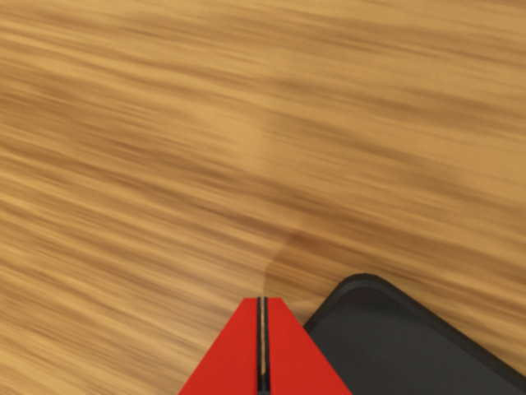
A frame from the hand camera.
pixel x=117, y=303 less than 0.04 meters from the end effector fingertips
no
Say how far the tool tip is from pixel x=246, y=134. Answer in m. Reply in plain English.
Pixel x=246, y=134 is 0.059 meters away.
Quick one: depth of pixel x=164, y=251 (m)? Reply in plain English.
Roughly 0.132 meters.
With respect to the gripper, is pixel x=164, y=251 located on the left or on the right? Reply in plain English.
The answer is left.
